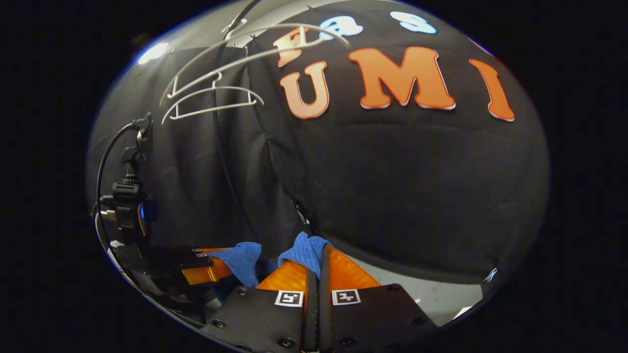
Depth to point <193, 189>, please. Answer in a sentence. In camera coordinates, point <193, 189> has a depth of 69.2 centimeters.
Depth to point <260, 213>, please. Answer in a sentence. In camera coordinates, point <260, 213> has a depth of 95.3 centimeters.
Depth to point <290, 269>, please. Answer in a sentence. In camera coordinates, point <290, 269> has a depth of 9.8 centimeters.
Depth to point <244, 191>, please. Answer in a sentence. In camera coordinates, point <244, 191> has a depth of 91.7 centimeters.
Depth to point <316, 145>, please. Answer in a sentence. In camera coordinates, point <316, 145> has a depth of 80.4 centimeters.
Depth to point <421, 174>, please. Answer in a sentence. In camera coordinates, point <421, 174> has a depth of 51.0 centimeters.
